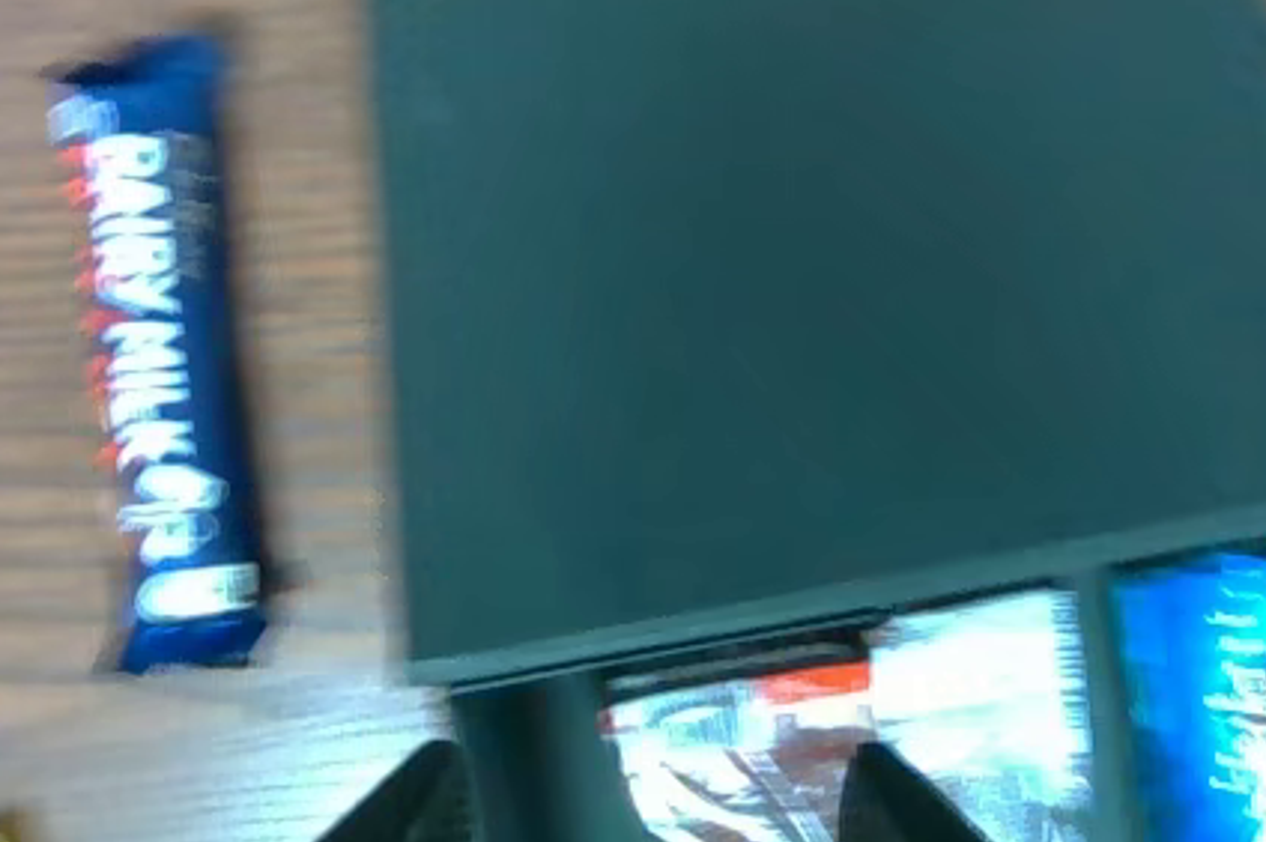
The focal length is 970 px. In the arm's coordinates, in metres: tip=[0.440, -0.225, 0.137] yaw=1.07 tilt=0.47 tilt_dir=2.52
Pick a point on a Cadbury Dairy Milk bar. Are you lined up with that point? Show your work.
Cadbury Dairy Milk bar: pixel (135, 103)
Spot straight below the gripper: (620, 663)
Error right in the image ≈ -0.111 m
Error up in the image ≈ 0.114 m
Image right, in the arm's axes = (cos(yaw), sin(yaw)) = (cos(1.07), sin(1.07)) = (0.480, 0.877)
Image up, in the arm's axes = (-sin(yaw), cos(yaw)) = (-0.877, 0.480)
Move = error right × image right + error up × image up = -0.111 × (0.480, 0.877) + 0.114 × (-0.877, 0.480) = (-0.153, -0.043) m
Goal = tip + move = (0.440, -0.225) + (-0.153, -0.043) = (0.287, -0.268) m
Length of the move = √((-0.153)² + (-0.043)²) = 0.159 m
Lined up (within 0.02 m)? 0.159 ≥ 0.02, so no
